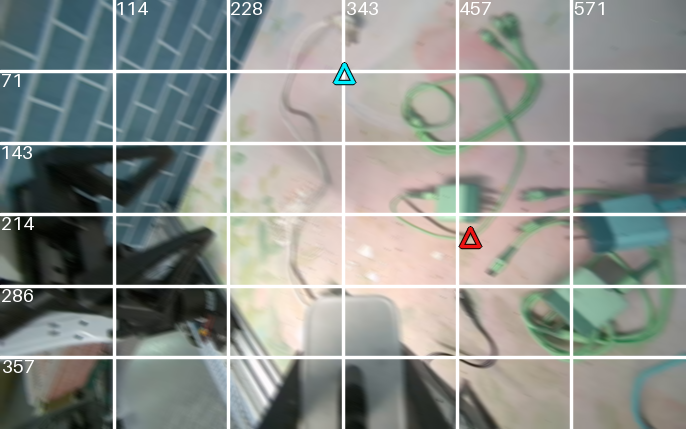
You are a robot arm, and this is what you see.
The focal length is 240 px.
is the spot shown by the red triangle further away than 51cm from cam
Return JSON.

{"answer": false}

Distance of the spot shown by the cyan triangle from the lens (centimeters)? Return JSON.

{"answer_cm": 40.8}

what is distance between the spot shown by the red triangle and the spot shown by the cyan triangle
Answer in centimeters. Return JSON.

{"answer_cm": 31.9}

